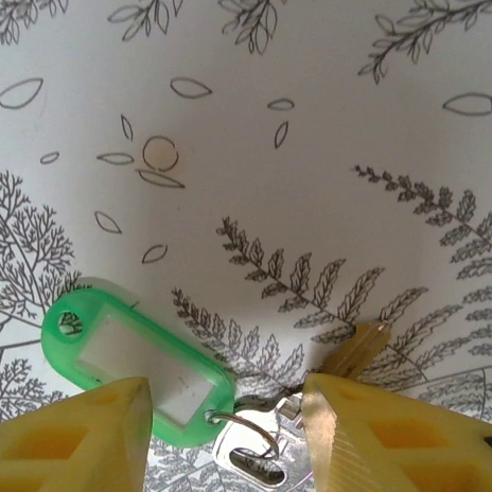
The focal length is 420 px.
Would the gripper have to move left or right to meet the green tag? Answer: Left.
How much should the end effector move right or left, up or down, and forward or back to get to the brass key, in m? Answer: Right by 0.03 metres, up by 0.01 metres, forward by 0.00 metres.
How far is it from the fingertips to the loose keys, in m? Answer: 0.02 metres.
